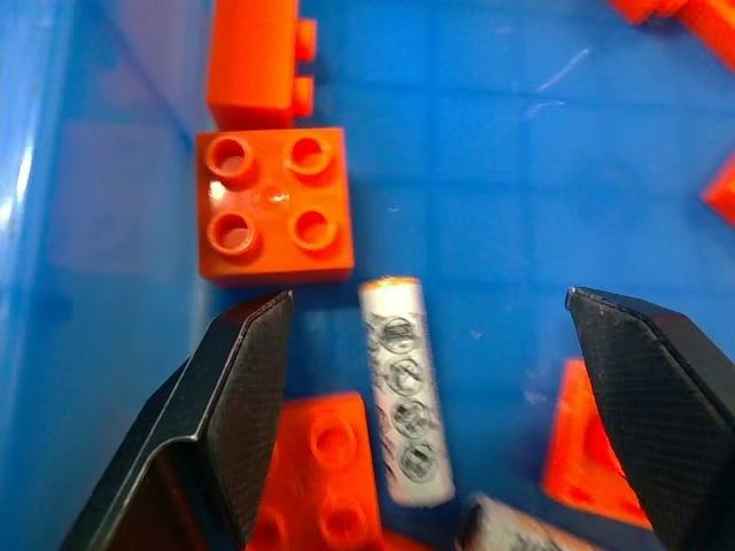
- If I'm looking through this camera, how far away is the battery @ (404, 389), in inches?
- About 3.9 in.
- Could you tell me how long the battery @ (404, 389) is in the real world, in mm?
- About 50 mm.
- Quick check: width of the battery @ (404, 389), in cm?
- About 1.3 cm.
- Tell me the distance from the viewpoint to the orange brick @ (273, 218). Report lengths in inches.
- About 3.7 in.
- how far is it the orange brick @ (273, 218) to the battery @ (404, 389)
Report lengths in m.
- About 0.046 m.
